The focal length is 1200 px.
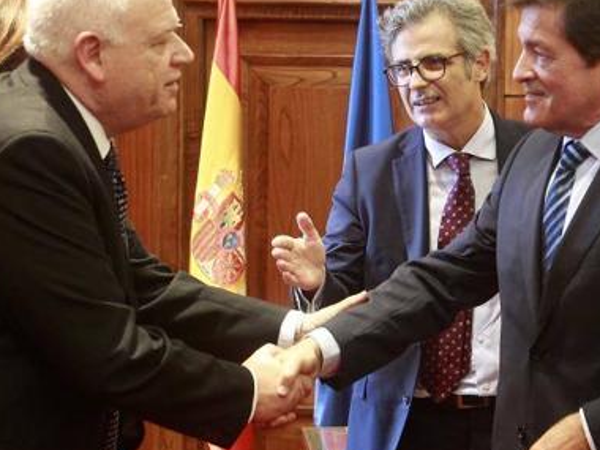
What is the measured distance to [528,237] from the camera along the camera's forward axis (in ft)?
7.38

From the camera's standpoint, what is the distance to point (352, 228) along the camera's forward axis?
312cm

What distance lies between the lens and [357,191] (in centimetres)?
313

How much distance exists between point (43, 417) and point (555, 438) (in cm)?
88

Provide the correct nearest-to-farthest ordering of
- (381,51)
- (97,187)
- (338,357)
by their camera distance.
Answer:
(97,187) < (338,357) < (381,51)

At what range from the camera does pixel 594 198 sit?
2122mm

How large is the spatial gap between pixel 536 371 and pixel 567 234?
26cm

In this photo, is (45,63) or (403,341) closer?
(45,63)

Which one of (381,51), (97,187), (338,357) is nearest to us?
(97,187)

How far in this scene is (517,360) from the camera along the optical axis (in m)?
2.24

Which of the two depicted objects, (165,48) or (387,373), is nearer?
(165,48)

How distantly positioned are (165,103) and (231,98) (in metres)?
1.96

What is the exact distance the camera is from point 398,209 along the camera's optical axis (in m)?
3.03

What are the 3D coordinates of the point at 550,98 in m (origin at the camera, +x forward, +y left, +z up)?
(2.22, -0.47, 0.24)

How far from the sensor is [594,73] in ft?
7.20

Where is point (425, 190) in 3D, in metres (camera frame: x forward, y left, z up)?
(3.01, -0.32, 0.09)

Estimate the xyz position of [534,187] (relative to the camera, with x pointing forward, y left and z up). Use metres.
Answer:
(2.32, -0.46, 0.07)

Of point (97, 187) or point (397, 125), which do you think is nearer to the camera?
point (97, 187)

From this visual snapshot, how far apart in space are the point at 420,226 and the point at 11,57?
1.07 metres

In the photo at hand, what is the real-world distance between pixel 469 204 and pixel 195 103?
2.00 metres

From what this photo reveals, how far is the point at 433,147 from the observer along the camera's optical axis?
3061mm

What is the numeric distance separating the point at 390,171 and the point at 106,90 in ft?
3.50

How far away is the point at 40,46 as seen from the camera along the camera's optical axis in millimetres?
2188
